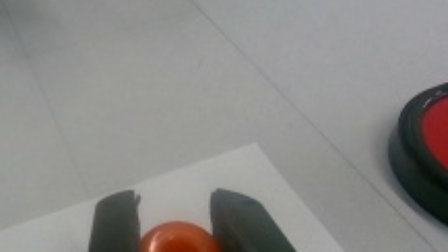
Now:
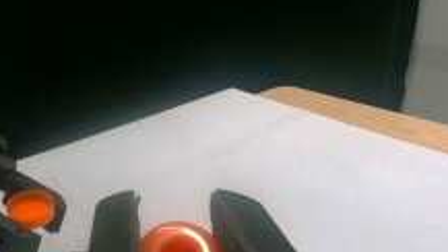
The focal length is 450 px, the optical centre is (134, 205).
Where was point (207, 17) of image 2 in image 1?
out of view
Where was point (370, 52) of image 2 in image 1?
out of view
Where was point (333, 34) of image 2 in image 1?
out of view
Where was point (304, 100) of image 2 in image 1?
out of view
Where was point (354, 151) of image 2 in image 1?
out of view
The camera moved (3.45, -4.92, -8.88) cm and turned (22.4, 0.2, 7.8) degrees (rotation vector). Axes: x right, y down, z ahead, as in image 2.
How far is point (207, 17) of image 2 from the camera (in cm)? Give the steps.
Same point in image 1: out of view, so can't triangulate
Estimated depth ≈ 95.3 cm
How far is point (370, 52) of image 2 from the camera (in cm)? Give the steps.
Same point in image 1: out of view, so can't triangulate
Estimated depth ≈ 121.7 cm
